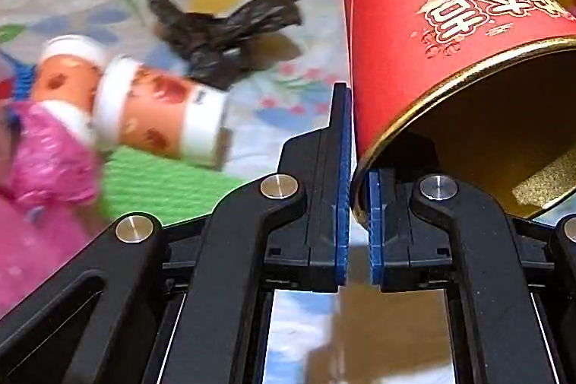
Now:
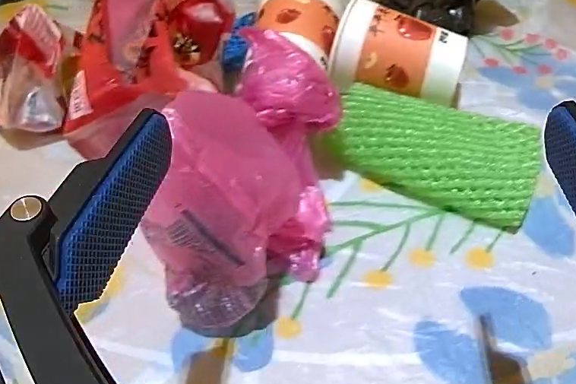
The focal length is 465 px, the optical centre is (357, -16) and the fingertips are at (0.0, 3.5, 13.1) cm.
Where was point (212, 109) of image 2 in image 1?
out of view
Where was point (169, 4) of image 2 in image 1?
out of view
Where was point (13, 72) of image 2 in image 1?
out of view
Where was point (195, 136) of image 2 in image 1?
out of view
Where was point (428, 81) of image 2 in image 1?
[186, 143]
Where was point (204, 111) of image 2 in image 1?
out of view
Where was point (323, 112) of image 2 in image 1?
[79, 190]
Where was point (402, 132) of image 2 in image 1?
[158, 201]
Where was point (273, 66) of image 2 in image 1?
[34, 149]
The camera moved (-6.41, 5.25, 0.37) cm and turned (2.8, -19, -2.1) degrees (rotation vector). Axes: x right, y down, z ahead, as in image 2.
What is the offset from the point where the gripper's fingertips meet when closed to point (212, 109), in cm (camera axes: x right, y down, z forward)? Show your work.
Match in image 1: out of view, so can't triangulate
Estimated depth ≈ 16.1 cm
Right of the camera ≈ -5.4 cm
Down from the camera ≈ 4.6 cm
From the fingertips = (right, down, depth) − fingertips = (-5.4, 4.6, 16.1) − (0.0, 3.5, 13.1) = (-5.4, 1.1, 3.0) cm
If I closed now, would that point be between the fingertips? no
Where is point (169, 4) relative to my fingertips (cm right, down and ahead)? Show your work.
Match in image 1: out of view, so can't triangulate
Estimated depth ≈ 23.7 cm
Right of the camera ≈ -10.2 cm
Down from the camera ≈ 1.1 cm
From the fingertips = (right, down, depth) − fingertips = (-10.2, 1.1, 23.7) − (0.0, 3.5, 13.1) = (-10.2, -2.4, 10.6) cm
If I closed now, would that point be between the fingertips? no
